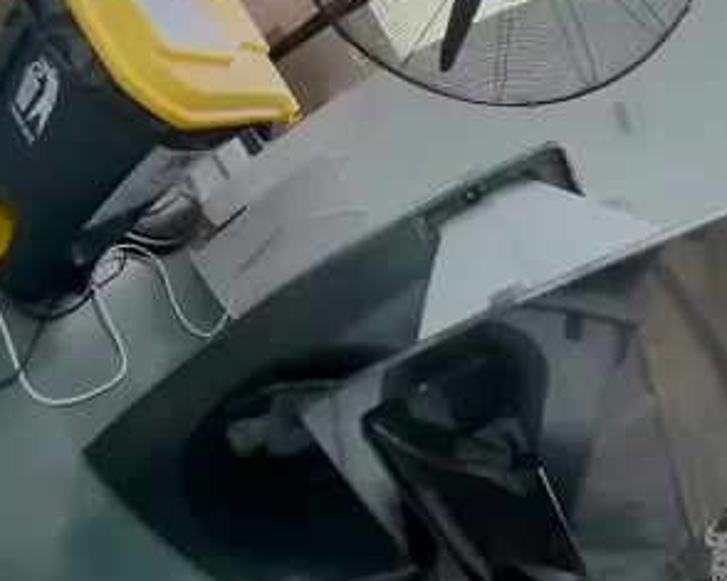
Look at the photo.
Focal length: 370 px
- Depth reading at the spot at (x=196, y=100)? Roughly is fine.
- about 459 mm
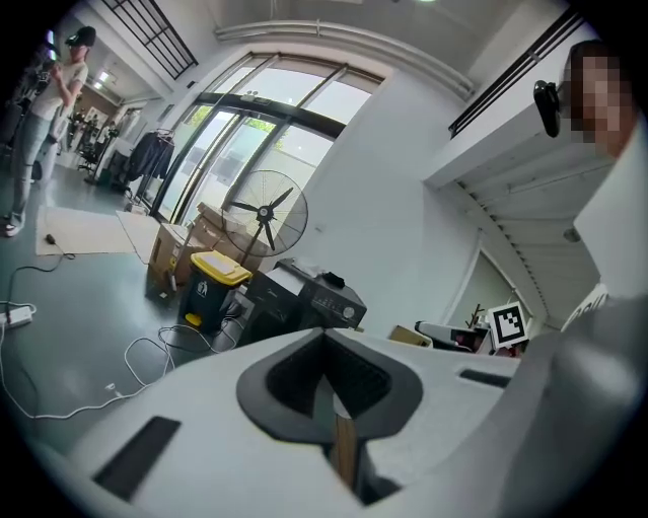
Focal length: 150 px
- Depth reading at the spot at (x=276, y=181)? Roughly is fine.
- about 1276 mm
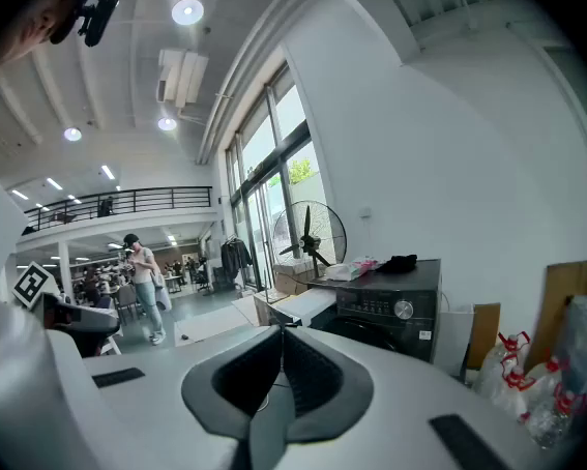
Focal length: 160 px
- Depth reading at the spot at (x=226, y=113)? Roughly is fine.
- about 3808 mm
